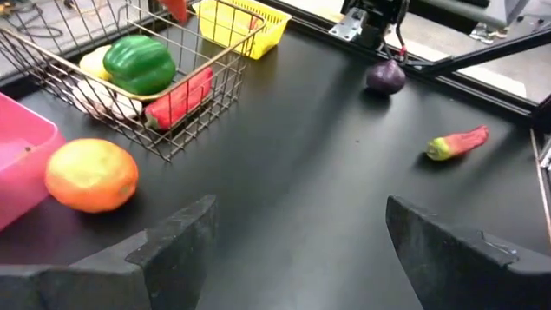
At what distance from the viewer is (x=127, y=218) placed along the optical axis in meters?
0.296

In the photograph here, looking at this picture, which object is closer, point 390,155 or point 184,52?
point 390,155

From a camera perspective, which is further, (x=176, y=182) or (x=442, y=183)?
(x=442, y=183)

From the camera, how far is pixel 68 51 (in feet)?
1.413

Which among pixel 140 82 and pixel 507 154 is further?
pixel 507 154

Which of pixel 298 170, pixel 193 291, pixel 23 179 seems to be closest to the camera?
pixel 193 291

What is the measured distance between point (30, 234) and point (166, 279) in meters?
0.297

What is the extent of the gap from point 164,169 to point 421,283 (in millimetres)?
315

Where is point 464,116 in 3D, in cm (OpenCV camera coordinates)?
(35.2, -7.1, 51.6)

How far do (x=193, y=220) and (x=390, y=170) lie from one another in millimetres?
370

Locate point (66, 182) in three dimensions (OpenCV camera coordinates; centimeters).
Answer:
(-18.5, 2.4, 24.7)

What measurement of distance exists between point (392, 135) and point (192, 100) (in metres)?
0.313

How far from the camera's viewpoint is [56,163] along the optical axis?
251 mm

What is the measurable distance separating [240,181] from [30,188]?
207 mm

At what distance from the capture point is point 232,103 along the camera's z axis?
1.438 feet

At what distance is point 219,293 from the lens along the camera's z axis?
26.2cm

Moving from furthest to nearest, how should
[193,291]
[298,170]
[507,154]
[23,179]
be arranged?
[507,154] → [298,170] → [23,179] → [193,291]

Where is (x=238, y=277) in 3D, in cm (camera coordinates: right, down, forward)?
(-3.7, 12.0, 27.4)

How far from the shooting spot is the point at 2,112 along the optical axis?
12.37 inches

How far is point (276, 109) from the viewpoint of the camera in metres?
0.445

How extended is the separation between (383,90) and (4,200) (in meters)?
0.519

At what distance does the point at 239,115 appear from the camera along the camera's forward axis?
42.3 centimetres

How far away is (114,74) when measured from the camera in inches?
14.38
